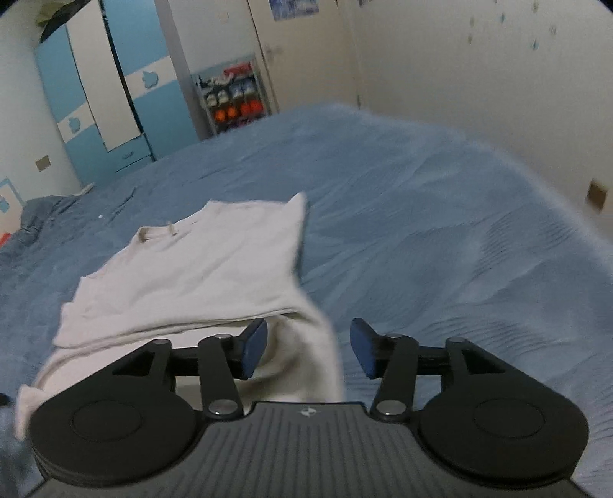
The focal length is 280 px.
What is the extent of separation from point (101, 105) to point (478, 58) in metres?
2.40

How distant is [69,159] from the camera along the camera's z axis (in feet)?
5.35

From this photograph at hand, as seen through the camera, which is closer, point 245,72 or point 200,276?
point 200,276

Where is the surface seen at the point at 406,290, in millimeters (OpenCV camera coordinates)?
(93, 30, 244)

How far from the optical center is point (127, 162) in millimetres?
1806

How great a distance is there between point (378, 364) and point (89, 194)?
1558 mm

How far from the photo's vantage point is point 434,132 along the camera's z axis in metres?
0.47

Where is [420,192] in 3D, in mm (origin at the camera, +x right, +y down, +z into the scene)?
(151, -83, 339)

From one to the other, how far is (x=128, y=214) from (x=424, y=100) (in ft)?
5.52

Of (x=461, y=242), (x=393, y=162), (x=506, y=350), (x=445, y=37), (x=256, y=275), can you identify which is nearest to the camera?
(x=506, y=350)

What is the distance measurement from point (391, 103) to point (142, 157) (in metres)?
1.93

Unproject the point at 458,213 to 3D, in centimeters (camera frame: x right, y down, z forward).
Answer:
(17.6, -5.0, 28.9)

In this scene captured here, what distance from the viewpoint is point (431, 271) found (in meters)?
0.25

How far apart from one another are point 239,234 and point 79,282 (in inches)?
16.16

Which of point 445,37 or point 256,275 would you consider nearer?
point 256,275

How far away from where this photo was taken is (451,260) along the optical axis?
0.25m

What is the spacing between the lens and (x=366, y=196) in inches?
14.88

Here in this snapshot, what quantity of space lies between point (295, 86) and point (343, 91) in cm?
44.4

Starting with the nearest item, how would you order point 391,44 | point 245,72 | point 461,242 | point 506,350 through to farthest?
point 506,350 < point 461,242 < point 391,44 < point 245,72

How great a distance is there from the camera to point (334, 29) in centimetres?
189.7

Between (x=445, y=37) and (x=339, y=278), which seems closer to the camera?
(x=339, y=278)

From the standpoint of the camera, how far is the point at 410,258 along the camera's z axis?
269 mm

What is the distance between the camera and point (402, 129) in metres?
0.53
